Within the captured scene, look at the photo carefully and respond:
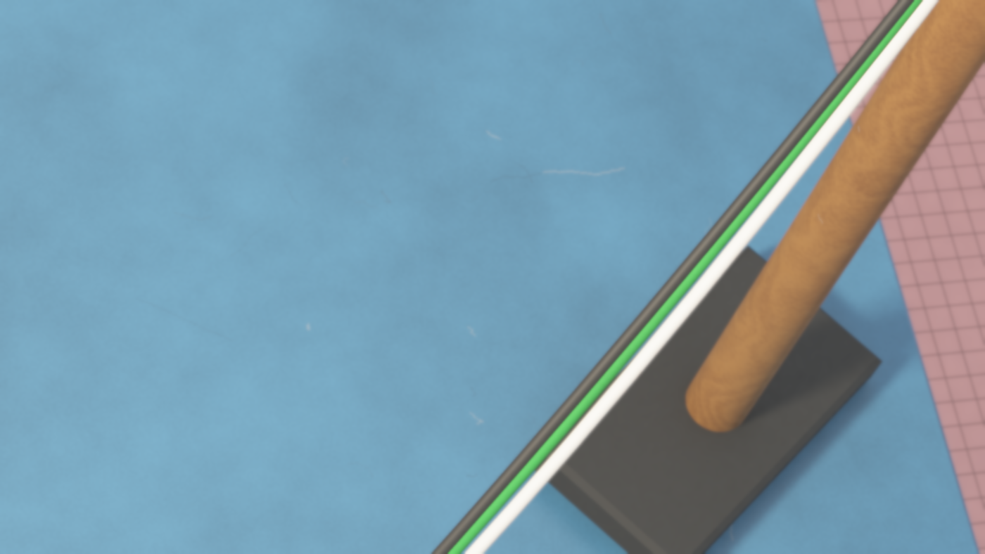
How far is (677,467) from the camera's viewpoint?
101.0 centimetres

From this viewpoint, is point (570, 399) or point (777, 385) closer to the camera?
point (570, 399)

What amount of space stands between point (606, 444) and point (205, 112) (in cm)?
16.7

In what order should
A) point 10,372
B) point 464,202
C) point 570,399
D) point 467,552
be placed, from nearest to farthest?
point 570,399, point 467,552, point 10,372, point 464,202

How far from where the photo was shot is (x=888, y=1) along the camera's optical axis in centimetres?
192.8

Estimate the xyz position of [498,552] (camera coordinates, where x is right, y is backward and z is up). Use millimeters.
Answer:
(2, -1000, -83)

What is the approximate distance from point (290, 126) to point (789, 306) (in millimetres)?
190

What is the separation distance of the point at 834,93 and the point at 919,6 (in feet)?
0.130

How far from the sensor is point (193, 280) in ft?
3.347

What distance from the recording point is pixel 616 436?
1.011 metres

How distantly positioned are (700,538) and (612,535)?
0.088 ft

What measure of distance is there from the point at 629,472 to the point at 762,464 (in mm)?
43

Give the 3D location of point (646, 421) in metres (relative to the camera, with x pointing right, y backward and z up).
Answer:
(0.047, -1.016, -0.044)

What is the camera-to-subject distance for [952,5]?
0.820 m

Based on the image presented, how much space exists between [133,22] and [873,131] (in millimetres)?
288

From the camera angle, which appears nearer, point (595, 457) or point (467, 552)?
point (467, 552)

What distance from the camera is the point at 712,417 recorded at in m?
1.013

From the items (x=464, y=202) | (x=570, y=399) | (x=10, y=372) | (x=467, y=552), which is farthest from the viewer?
(x=464, y=202)

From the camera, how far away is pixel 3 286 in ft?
3.295

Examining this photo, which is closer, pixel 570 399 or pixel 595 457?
pixel 570 399

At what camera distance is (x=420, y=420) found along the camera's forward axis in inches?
39.96

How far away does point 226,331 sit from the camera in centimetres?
101.4

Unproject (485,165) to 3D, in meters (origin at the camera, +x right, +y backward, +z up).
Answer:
(-0.002, -1.064, 0.036)
